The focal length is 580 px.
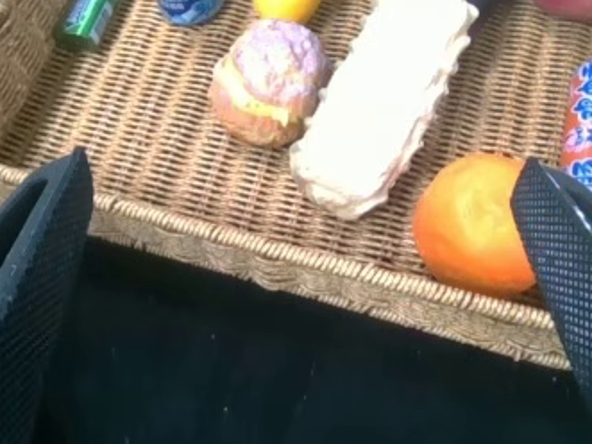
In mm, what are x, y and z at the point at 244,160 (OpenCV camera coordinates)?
(-34, -40, 376)

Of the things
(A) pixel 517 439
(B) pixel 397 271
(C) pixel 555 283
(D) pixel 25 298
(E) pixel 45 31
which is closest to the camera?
(D) pixel 25 298

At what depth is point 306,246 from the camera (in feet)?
1.16

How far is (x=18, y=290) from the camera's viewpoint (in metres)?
0.09

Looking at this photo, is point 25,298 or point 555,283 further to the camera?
point 555,283

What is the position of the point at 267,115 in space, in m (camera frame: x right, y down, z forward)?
(-0.017, -0.063, 0.342)

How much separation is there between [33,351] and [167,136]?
0.30 m

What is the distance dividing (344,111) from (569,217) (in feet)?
0.74

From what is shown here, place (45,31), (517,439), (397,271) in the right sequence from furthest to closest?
(45,31), (397,271), (517,439)

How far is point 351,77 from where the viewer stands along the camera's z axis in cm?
32.5

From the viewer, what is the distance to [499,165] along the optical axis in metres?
0.29

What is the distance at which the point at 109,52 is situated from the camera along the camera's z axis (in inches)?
16.17

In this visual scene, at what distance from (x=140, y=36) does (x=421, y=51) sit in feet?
0.69

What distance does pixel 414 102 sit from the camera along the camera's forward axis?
0.33m

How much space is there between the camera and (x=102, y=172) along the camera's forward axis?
1.224 feet

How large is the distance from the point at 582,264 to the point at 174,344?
10.47 inches

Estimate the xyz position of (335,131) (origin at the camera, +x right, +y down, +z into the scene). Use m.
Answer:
(0.021, -0.051, 0.325)

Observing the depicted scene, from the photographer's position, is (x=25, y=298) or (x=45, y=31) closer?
(x=25, y=298)

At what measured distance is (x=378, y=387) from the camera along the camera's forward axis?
0.32 meters

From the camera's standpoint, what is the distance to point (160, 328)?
337 millimetres

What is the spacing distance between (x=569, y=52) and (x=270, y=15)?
8.22 inches

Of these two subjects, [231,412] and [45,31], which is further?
[45,31]

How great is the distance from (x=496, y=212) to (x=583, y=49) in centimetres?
20.4
